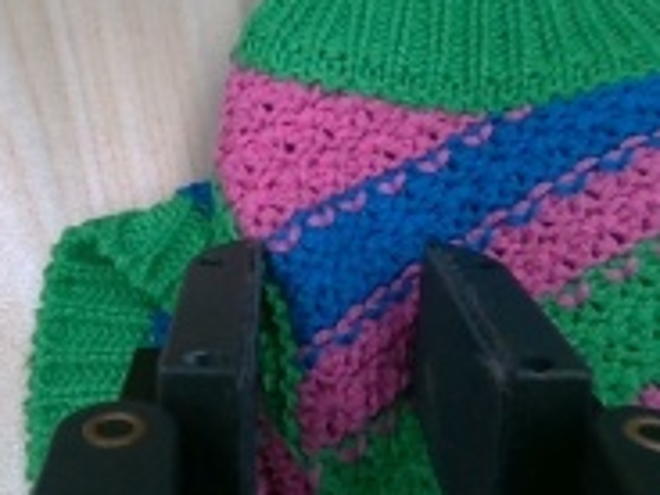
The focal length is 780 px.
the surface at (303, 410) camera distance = 93 millimetres
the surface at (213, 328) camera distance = 76 millimetres
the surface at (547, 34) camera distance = 108 millimetres
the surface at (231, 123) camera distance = 103 millimetres
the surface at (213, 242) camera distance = 99 millimetres
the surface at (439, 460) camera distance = 84 millimetres
